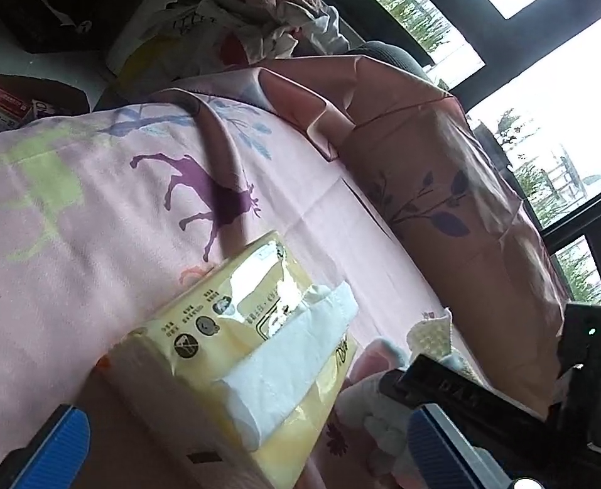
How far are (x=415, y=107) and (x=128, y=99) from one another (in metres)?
0.474

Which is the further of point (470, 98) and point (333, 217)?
point (470, 98)

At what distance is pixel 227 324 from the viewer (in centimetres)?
14.6

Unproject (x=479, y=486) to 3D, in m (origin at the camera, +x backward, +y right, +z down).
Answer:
(-0.069, 0.043, 0.052)

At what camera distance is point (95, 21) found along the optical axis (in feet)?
3.015

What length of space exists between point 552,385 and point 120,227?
2.632 ft

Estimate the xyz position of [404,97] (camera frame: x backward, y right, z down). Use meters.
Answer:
(-0.561, 0.166, -0.233)

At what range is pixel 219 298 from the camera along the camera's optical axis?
0.154 metres

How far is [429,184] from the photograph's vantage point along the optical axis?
59.0cm

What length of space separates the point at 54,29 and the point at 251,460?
1147 millimetres

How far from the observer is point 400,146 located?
58.4 centimetres

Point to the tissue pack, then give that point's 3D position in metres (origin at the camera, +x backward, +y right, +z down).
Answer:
(240, 365), at (-0.130, -0.021, 0.043)

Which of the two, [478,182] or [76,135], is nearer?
[76,135]

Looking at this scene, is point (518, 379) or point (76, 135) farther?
point (518, 379)

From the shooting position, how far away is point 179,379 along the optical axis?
0.402 ft

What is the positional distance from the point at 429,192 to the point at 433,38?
827 mm

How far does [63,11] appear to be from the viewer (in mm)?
831

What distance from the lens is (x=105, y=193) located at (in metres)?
0.200
